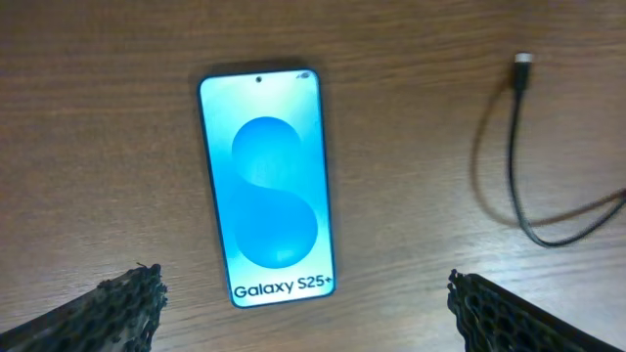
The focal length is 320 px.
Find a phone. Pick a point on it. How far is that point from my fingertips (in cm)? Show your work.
Where the fingertips would meet: at (310, 289), depth ≈ 9.5 cm
Phone: at (261, 107), depth ≈ 19.9 cm
Ahead = object depth − fingertip depth = 19.9 − 9.5 = 10.4 cm
Right of the fingertips ≈ -3.2 cm
Down from the fingertips ≈ -7.7 cm
Straight-line distance = √(ahead² + right² + down²) = √(10.4² + (-3.2)² + (-7.7)²) = 13.3 cm
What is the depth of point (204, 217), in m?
0.216
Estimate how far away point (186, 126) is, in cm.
20.3
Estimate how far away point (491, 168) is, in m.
0.239
